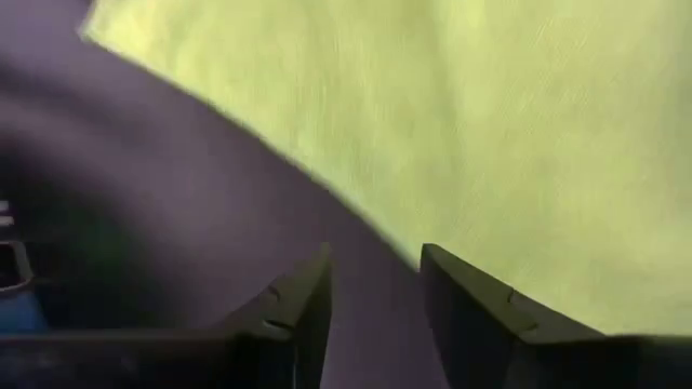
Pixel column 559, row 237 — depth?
Approximately 0.156m.

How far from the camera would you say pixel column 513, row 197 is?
Close to 0.164m.

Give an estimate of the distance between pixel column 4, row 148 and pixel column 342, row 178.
It comes to 0.371m.

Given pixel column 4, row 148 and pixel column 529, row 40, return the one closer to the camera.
The closer one is pixel column 529, row 40.

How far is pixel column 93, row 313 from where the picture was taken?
0.294m or so.

